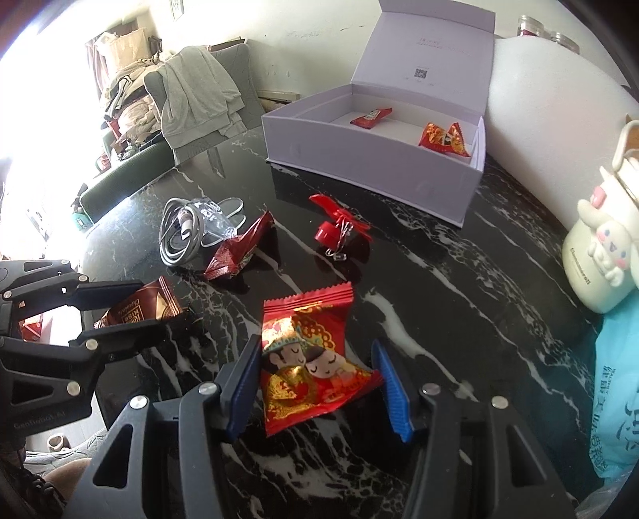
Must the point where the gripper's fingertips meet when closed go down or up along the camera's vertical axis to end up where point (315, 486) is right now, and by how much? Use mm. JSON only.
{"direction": "down", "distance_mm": 76}

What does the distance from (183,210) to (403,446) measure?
0.747 feet

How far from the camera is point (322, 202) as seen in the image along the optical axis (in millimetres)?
172

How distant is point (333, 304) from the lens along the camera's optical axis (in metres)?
0.12

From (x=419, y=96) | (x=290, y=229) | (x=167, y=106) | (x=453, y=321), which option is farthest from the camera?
(x=167, y=106)

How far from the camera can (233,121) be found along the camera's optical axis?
79.5 cm

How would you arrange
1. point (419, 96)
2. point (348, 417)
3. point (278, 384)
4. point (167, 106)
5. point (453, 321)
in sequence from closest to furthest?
point (278, 384), point (348, 417), point (453, 321), point (419, 96), point (167, 106)

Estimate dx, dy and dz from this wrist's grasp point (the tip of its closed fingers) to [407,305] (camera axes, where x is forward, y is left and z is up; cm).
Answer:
(2.8, -5.8, 1.7)

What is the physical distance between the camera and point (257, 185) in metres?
0.24

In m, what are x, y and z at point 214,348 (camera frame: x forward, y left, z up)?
(0.145, 0.068, -0.047)

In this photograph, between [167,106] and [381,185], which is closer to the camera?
[381,185]

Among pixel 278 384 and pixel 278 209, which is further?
pixel 278 209

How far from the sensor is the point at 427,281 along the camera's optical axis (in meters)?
0.17

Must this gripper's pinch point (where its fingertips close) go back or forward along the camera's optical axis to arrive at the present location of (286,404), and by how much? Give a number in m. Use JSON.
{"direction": "back", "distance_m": 0.039}

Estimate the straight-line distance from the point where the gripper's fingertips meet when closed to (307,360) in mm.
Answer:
31

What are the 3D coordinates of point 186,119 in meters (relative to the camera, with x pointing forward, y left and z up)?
(0.671, 0.486, 0.574)

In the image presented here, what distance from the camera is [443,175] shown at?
0.17m

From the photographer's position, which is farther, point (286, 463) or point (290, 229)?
point (290, 229)

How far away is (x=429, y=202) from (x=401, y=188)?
1.13 inches

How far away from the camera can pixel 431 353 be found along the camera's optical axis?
0.449 ft

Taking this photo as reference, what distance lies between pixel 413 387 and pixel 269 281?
4.90 inches

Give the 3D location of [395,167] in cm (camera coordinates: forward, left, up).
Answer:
(19.4, -6.7, 9.5)

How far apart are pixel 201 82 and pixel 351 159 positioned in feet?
2.92

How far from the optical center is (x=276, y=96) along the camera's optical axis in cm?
87.6

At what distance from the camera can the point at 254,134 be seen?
332 millimetres

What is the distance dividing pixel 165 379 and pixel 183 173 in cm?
27.3

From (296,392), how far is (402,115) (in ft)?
1.39
